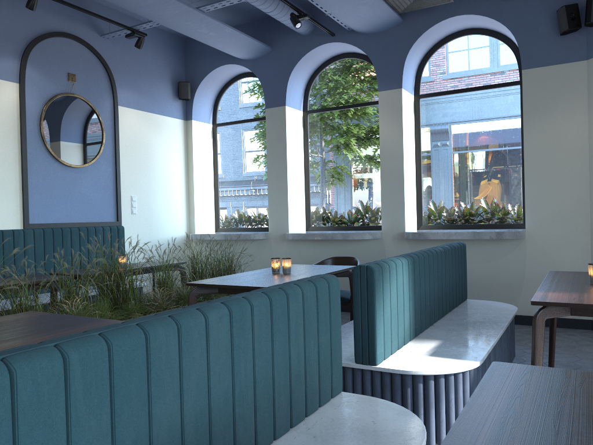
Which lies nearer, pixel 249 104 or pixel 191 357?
pixel 191 357

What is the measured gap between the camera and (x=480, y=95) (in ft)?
19.9

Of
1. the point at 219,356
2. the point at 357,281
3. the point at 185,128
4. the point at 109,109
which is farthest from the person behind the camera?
the point at 185,128

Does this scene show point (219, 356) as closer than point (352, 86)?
Yes

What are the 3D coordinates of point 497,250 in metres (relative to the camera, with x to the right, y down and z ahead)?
(2.17, 0.30, 5.54)

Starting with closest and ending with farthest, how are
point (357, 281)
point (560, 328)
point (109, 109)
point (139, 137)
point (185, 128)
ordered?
point (357, 281)
point (560, 328)
point (109, 109)
point (139, 137)
point (185, 128)

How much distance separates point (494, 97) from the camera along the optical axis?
6.00 metres

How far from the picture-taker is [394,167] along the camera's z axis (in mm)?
6089

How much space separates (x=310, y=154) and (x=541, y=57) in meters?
3.11

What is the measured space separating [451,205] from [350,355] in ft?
13.0

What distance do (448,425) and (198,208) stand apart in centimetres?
578

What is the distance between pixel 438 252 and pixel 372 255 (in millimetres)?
2639

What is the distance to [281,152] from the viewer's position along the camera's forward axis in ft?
22.5

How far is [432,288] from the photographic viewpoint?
3455mm

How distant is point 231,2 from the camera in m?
5.41

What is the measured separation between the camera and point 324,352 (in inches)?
79.8

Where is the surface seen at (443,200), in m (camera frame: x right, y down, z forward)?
(1.80, -0.27, 6.31)

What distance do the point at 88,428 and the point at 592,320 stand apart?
529 centimetres

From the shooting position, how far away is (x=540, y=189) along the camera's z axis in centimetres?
532

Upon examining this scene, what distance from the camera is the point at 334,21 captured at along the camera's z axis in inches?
253

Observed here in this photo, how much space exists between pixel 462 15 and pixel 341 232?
278 centimetres

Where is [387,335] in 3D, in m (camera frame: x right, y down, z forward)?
(0.47, 0.58, 2.67)
